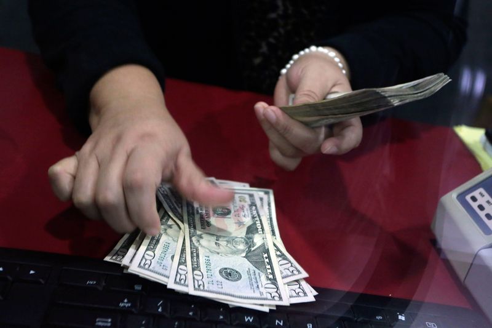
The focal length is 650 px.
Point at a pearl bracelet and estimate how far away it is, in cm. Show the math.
Position in the image: (313, 50)
Edge pixels: (281, 69), (339, 58)
Span in the image = √((339 − 281)² + (69 − 58)²) = 59 px
Physical span ≈ 5.4 cm
Distance from the camera = focal length × physical span / span in the image = 650 × 5.4 / 59 = 59.5 cm
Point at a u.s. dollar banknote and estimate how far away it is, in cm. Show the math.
Position in the image: (232, 252)
Edge pixels: (197, 203), (260, 303)
Span in the image = √((260 − 197)² + (303 − 203)²) = 118 px
Physical span ≈ 8.6 cm
Distance from the camera = focal length × physical span / span in the image = 650 × 8.6 / 118 = 47.4 cm
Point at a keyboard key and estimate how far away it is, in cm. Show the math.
Position in the image: (97, 298)
Edge pixels: (55, 295), (139, 302)
Span in the image = √((139 − 55)² + (302 − 295)²) = 84 px
Physical span ≈ 5.3 cm
Distance from the camera = focal length × physical span / span in the image = 650 × 5.3 / 84 = 41.0 cm
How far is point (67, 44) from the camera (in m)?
0.579
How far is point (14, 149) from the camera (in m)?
0.545
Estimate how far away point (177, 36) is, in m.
0.752
